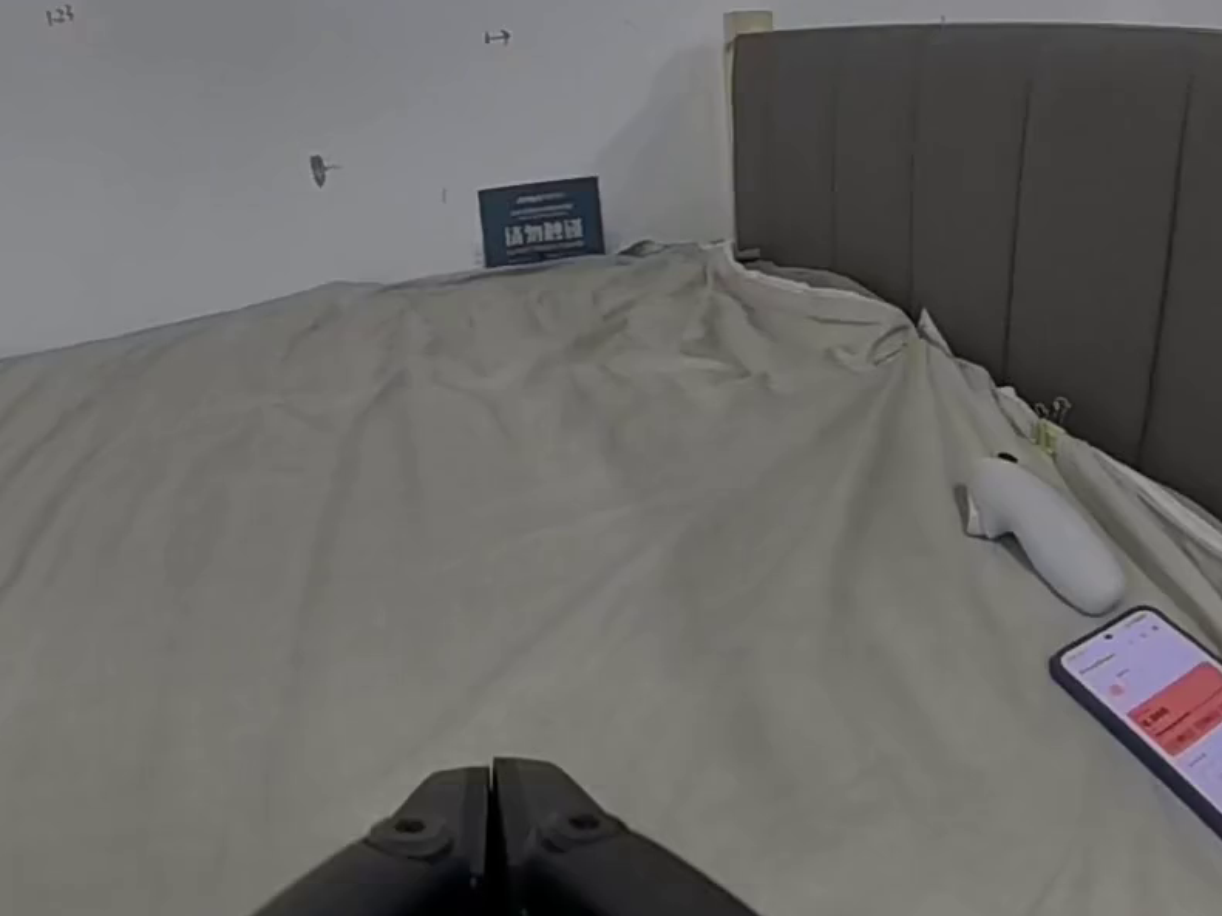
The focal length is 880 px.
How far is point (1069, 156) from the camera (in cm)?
50.5
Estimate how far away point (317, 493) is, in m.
0.64
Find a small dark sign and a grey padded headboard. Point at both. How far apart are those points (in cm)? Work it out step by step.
Small dark sign: pixel (532, 220), depth ≈ 126.0 cm
Grey padded headboard: pixel (1006, 179), depth ≈ 58.1 cm
Difference in the image plane ≈ 35.1 cm
Depth difference = 126.0 - 58.1 = 67.9 cm
Straight-line distance = sqrt(difference in the image plane^2 + depth difference^2) = sqrt(35.1^2 + 67.9^2) = 76.4 cm
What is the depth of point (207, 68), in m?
1.12
